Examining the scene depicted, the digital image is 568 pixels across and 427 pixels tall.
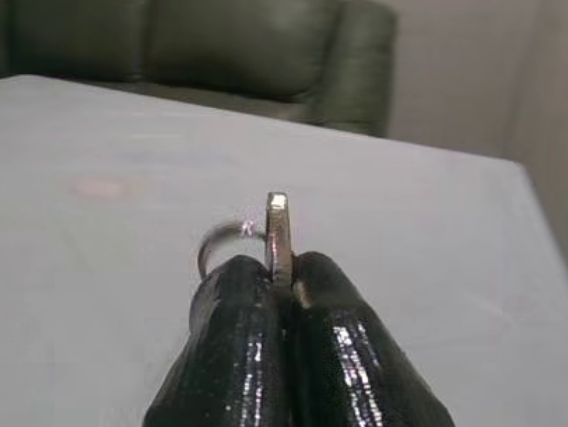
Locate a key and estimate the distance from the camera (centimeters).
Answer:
(279,234), 10.5 centimeters

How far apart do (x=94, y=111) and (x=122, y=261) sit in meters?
0.514

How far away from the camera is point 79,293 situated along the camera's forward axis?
32.7 centimetres

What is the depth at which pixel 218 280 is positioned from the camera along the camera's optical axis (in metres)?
0.085

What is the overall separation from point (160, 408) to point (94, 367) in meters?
0.223

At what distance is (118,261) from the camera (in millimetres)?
371

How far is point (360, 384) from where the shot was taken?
0.213 feet

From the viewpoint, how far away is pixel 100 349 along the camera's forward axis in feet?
0.917

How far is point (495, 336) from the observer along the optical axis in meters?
0.348

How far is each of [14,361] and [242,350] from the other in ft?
0.776

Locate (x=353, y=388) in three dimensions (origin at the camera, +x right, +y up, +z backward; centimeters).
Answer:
(0.8, -2.0, -6.5)

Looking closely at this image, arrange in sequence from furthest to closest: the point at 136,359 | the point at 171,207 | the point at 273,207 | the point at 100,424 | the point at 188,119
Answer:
the point at 188,119 → the point at 171,207 → the point at 136,359 → the point at 100,424 → the point at 273,207

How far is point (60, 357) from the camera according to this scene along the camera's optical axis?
10.59 inches

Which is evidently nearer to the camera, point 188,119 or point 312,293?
point 312,293

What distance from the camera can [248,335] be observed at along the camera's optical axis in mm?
69

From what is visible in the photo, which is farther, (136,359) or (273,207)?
(136,359)

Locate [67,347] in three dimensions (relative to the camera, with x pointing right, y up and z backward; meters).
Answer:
(-0.110, -0.068, -0.277)
